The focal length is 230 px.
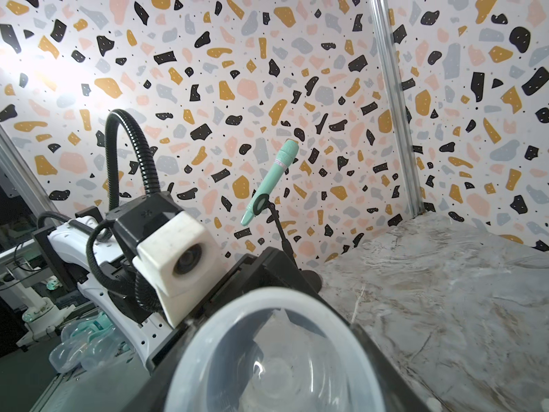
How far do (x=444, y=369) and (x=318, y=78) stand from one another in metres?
0.69

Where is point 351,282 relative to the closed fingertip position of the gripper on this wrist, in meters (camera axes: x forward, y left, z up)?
(0.516, -0.204, -0.140)

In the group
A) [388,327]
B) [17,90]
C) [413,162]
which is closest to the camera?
[388,327]

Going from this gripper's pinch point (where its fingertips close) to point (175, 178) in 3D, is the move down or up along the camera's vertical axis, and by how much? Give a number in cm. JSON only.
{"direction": "up", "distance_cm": 12.5}

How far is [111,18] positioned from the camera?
1.859 feet

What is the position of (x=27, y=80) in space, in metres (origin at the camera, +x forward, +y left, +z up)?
(0.553, 0.590, 0.279)

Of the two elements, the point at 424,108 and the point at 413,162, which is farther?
the point at 413,162

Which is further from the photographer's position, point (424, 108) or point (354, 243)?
point (354, 243)

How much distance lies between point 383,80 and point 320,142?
25.5 centimetres

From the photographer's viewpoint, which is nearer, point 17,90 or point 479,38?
point 479,38

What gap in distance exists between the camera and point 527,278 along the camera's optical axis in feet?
1.46

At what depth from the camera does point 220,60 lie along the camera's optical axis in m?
0.63

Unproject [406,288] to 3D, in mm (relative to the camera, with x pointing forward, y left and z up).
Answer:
(531, -306, -178)

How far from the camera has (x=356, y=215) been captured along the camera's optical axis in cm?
79.6

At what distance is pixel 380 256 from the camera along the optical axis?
2.171ft

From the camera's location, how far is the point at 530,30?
15.69 inches

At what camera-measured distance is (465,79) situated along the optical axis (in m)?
0.52

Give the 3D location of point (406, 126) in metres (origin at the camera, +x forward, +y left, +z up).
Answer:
(0.723, -0.417, 0.233)

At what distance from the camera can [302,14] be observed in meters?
0.63

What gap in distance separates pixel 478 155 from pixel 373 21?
0.44 meters

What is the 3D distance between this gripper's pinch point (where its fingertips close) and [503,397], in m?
0.43

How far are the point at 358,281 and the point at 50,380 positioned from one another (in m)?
1.00

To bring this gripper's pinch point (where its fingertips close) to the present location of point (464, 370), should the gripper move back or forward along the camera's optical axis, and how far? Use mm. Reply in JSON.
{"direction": "forward", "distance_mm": 263}

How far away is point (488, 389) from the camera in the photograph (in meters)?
0.33

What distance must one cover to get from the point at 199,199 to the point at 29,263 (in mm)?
561

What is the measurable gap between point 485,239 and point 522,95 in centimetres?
30.8

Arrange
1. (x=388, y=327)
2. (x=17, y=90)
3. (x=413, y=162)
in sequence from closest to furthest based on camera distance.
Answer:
(x=388, y=327)
(x=17, y=90)
(x=413, y=162)
